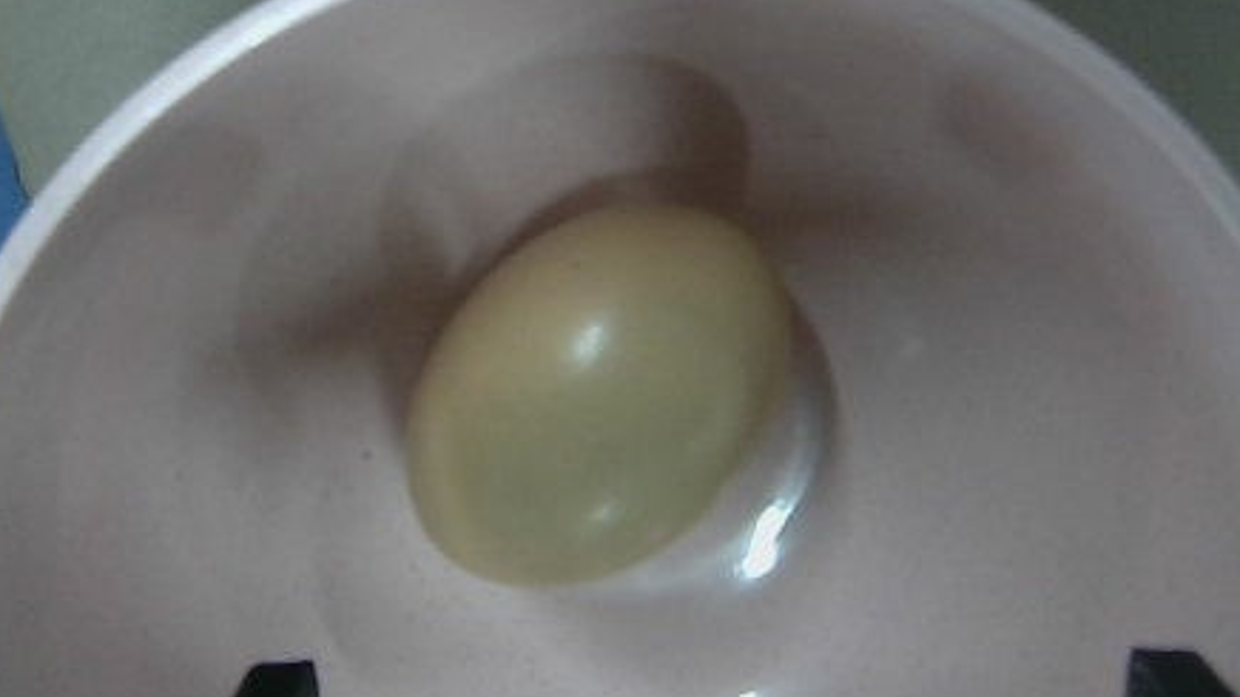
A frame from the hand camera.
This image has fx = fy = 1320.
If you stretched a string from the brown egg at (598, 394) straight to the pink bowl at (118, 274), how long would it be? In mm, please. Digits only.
58

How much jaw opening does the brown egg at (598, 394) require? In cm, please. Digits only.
5.6

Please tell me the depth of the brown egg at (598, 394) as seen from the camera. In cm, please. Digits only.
16.3

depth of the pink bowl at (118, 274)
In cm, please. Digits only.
14.3

